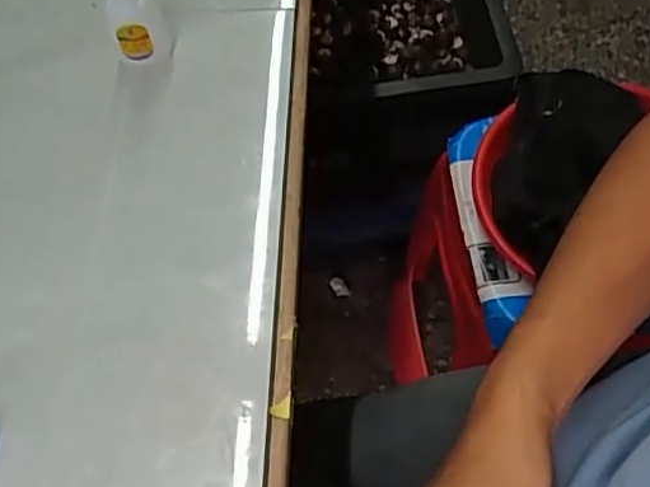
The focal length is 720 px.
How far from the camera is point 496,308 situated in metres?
0.692

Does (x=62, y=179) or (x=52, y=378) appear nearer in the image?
(x=52, y=378)

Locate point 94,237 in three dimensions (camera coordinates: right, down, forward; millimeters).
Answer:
(-132, -4, 411)

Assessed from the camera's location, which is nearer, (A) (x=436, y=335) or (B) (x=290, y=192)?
(B) (x=290, y=192)

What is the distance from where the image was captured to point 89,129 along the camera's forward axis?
1.470 ft

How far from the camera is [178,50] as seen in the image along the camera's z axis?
18.34 inches

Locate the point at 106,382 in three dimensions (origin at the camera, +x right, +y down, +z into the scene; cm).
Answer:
(-11.1, 7.0, 36.8)

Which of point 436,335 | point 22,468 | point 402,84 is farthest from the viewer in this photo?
point 436,335

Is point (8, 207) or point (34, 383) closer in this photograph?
point (34, 383)

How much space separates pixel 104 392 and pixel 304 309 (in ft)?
2.773

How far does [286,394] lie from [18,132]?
240mm

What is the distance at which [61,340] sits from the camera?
382mm

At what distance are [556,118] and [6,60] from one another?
0.500 meters

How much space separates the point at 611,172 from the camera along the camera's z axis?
0.438m

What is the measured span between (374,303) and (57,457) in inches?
32.64

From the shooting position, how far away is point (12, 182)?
1.421 feet

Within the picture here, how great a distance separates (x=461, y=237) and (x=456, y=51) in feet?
1.170

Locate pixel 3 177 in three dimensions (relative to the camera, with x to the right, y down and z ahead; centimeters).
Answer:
(-19.5, -4.0, 43.5)

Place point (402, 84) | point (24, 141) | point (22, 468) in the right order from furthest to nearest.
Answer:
point (402, 84), point (24, 141), point (22, 468)

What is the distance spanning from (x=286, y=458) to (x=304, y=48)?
0.873 ft

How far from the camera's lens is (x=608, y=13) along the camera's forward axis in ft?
4.627

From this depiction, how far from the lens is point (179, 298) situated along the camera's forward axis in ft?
1.277

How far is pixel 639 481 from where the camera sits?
38.9cm
